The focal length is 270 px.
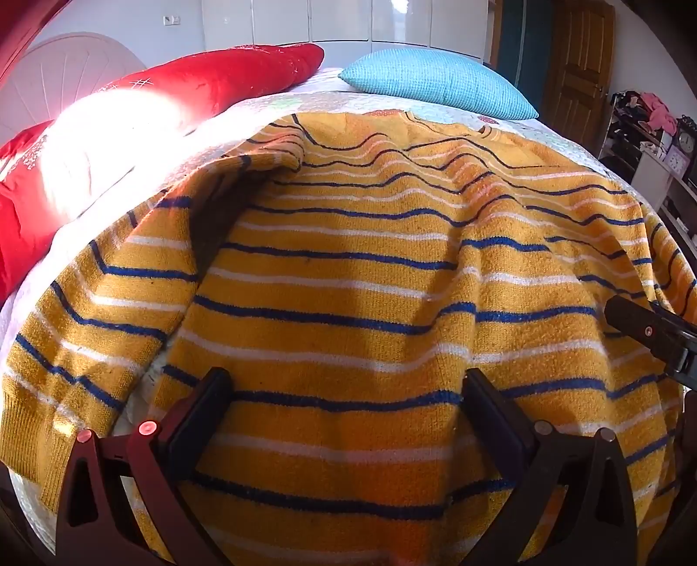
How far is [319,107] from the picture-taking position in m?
0.367

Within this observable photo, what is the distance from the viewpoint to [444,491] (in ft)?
0.217

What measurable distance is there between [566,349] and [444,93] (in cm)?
53.5

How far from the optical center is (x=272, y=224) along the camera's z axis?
15.8 cm

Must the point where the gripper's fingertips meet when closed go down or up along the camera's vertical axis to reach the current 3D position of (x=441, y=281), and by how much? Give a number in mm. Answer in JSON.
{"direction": "up", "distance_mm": 39}

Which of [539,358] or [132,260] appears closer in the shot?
[539,358]

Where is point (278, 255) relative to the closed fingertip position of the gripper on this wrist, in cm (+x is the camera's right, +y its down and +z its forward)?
(-3.7, -5.4, 1.1)

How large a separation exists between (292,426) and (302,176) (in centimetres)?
18.0

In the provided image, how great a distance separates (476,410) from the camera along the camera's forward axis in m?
0.083

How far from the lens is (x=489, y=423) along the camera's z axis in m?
0.074

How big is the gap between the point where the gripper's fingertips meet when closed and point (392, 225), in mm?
81

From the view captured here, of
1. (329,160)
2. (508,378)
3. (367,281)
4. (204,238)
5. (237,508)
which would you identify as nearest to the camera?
(237,508)

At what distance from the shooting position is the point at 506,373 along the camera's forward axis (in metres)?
0.091

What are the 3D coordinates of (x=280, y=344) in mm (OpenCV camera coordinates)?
(-28, 23, 110)

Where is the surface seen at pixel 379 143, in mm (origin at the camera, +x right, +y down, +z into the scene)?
(30, -138, 220)

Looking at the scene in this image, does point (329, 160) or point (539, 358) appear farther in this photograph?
point (329, 160)

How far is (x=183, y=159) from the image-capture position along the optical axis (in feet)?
0.891

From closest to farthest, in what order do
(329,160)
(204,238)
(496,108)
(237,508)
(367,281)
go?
(237,508), (367,281), (204,238), (329,160), (496,108)

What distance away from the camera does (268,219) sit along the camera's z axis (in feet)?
0.529

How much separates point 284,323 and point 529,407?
110 mm

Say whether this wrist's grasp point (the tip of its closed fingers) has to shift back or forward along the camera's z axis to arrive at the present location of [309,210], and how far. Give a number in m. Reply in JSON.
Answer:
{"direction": "forward", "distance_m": 0.036}

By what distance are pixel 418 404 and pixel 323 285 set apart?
0.226 ft

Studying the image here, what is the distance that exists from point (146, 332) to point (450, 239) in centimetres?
16.9

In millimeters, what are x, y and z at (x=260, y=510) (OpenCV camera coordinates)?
(-31, 78, 68)

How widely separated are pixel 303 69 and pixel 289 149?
73.9 cm

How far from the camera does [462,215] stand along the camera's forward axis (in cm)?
15.6

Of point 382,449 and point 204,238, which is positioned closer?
point 382,449
